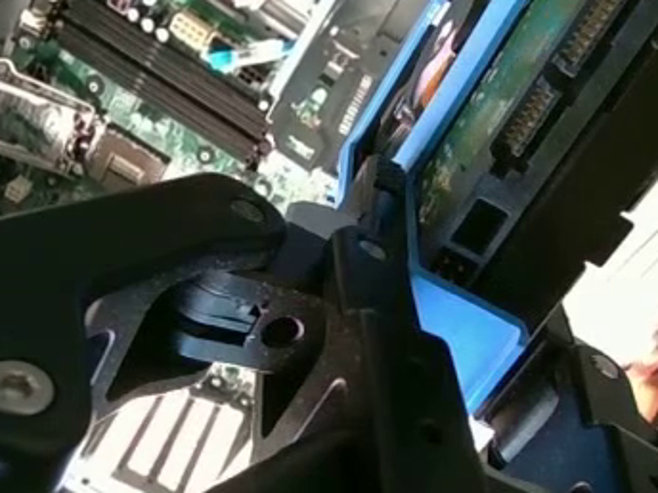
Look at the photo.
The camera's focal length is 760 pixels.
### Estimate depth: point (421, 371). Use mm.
91 millimeters

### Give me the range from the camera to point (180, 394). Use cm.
54.5 centimeters

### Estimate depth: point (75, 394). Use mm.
72 millimeters

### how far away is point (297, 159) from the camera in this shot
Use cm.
30.6 centimeters

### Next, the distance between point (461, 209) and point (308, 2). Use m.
0.325 meters

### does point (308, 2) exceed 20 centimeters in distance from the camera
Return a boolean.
True

